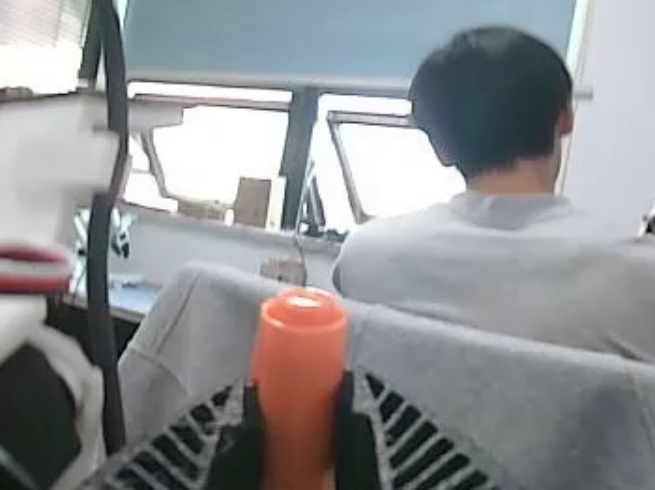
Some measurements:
Which of the spot at pixel [472, 96] and the spot at pixel [292, 487] is at the greater distance from the camera? Reply in plain English.
Out of the spot at pixel [472, 96] and the spot at pixel [292, 487], the one further from the camera is the spot at pixel [472, 96].
What is the depth value of the spot at pixel [319, 40]? (Unit: centimeters) Reply in plain English.
The distance between the camera and the spot at pixel [319, 40] comes out to 299.7 cm.
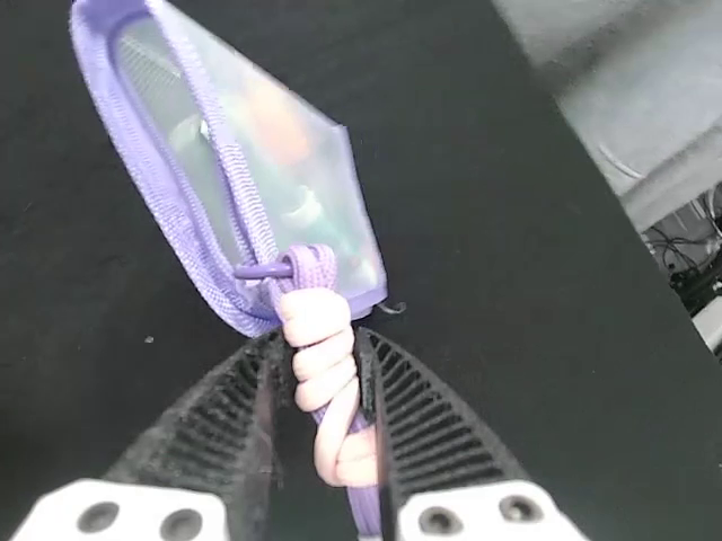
What is the depth value of the table at [474, 225]? (Unit: centimeters) Reply in plain English.
The distance between the camera and the table at [474, 225] comes out to 32.7 cm.
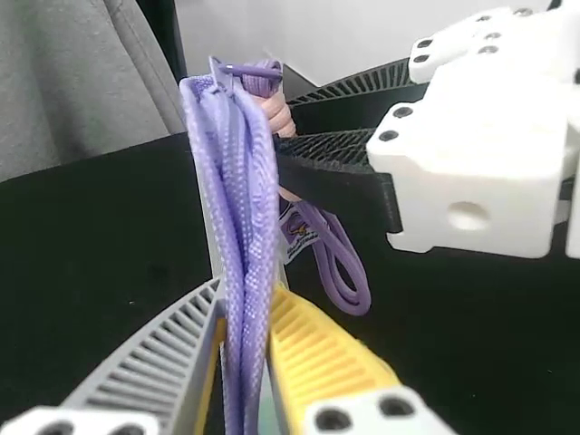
What is the depth value of the purple fabric at [240, 208]? (Unit: centimeters) Reply in plain English.
The distance between the camera and the purple fabric at [240, 208] comes out to 11.2 cm.
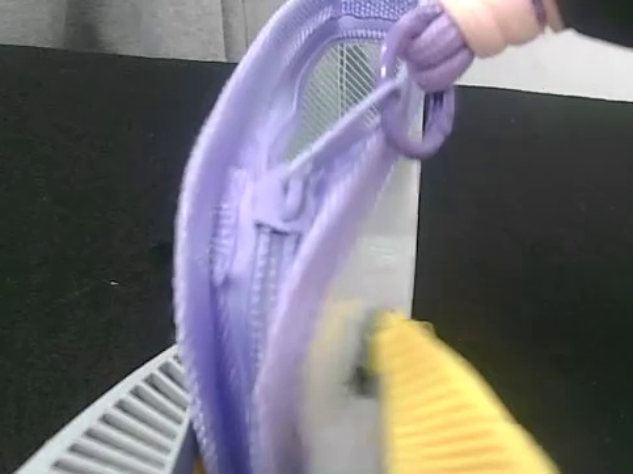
What is the depth value of the spot at pixel [114, 24]? (Unit: centimeters) Reply in plain English.
The distance between the camera and the spot at pixel [114, 24] comes out to 58.4 cm.
